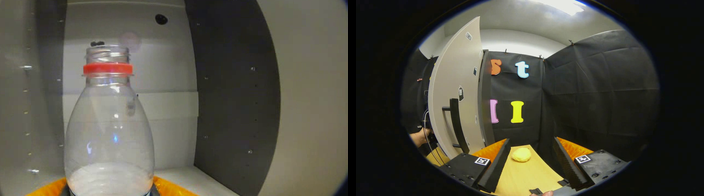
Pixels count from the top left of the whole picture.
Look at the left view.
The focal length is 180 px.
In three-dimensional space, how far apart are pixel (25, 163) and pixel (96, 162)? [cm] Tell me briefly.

The actual distance between pixel (25, 163) and pixel (96, 162) is close to 16.8 cm.

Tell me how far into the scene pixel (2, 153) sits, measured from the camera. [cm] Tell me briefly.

Pixel (2, 153) lies at roughly 10.4 cm from the camera.

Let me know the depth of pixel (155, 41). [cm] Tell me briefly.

Pixel (155, 41) sits 46.6 cm from the camera.

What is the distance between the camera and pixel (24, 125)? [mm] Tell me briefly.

The distance between the lens and pixel (24, 125) is 160 mm.

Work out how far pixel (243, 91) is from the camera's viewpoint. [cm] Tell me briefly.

Seen from the camera, pixel (243, 91) lies at a depth of 32.9 cm.

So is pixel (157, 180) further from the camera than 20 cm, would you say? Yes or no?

no

